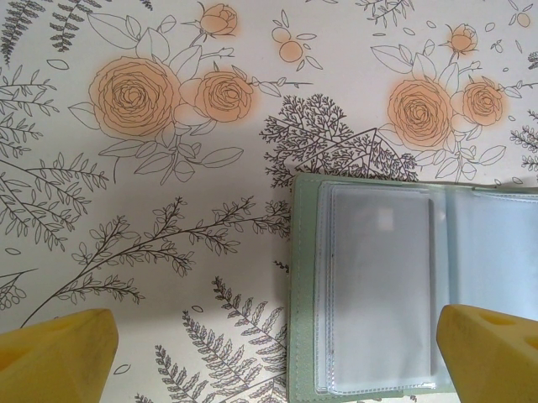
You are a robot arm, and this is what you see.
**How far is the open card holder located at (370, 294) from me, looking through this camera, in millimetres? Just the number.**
161

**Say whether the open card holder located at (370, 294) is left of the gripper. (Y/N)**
N

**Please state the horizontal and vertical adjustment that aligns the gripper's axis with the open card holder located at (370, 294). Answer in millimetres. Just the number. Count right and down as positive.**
[46, 39]

